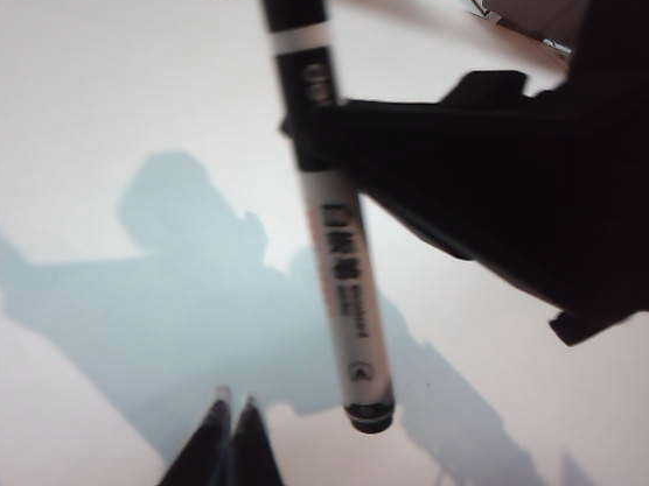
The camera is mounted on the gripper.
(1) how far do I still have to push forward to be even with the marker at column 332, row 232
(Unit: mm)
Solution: 50 mm
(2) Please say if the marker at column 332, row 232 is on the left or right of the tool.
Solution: Right
